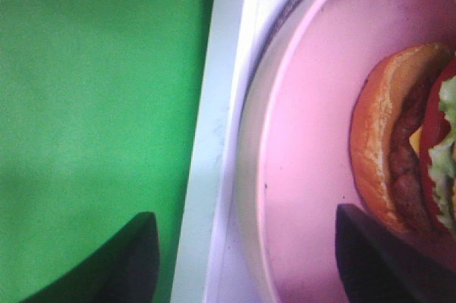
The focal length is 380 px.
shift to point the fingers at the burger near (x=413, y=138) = 8.4 cm right; 0.5 cm up
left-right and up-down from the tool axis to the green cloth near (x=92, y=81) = 6.7 cm left; 3.3 cm up
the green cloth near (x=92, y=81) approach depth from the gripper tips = 7.1 cm
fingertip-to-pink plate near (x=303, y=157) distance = 8.8 cm
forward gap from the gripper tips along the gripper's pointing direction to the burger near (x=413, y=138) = 7.0 cm
